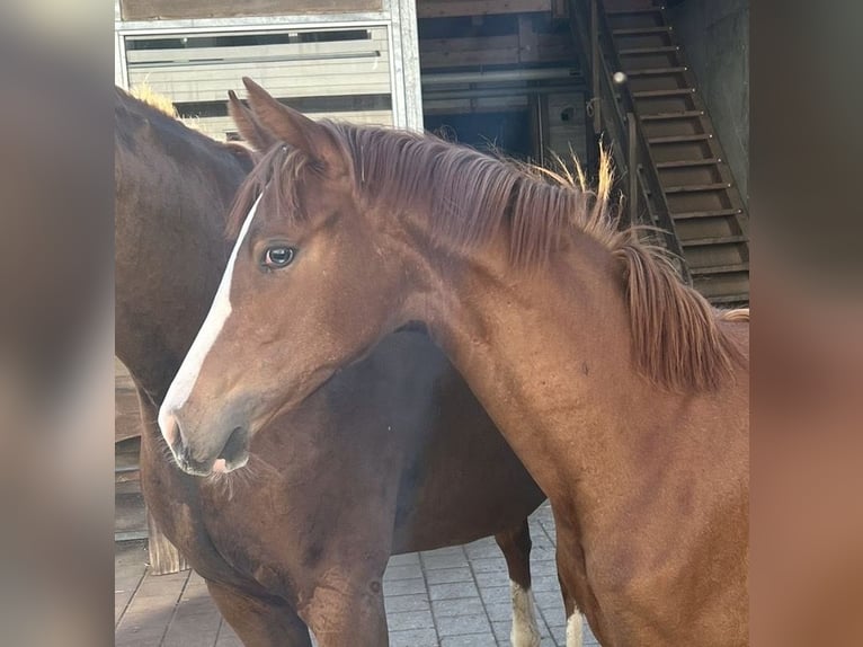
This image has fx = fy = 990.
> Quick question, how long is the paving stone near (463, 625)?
18 centimetres
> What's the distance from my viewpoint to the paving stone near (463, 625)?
335 centimetres
